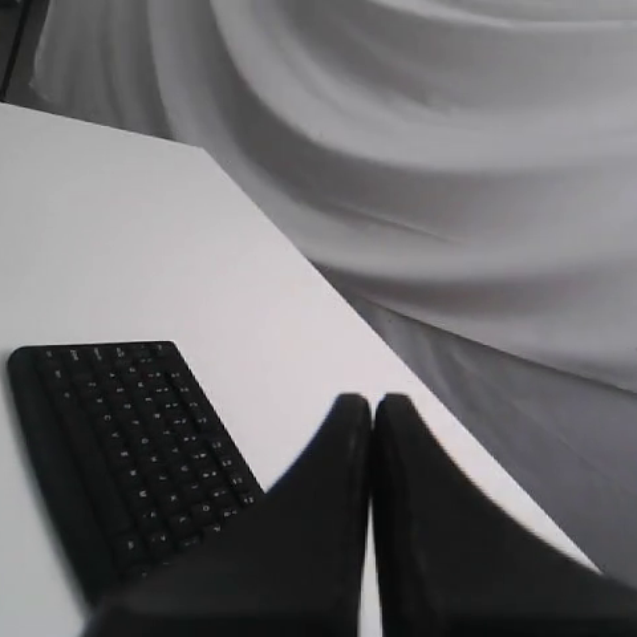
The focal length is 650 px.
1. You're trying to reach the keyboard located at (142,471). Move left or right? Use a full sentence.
Relative to the gripper, the keyboard is on the left.
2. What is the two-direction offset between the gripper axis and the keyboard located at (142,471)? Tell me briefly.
It's 15.8 cm to the left and 21.4 cm down.
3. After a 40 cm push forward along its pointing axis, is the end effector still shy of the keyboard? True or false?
false
